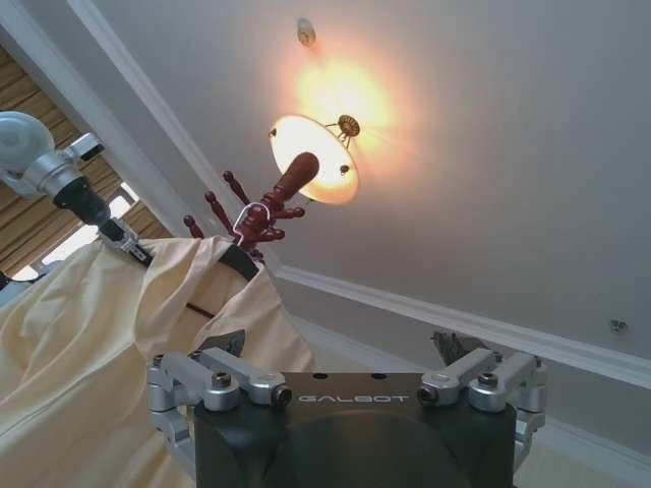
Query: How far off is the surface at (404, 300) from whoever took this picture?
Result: 341 cm.
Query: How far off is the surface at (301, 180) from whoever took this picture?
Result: 122 cm.
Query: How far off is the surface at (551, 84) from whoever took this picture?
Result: 148 cm.
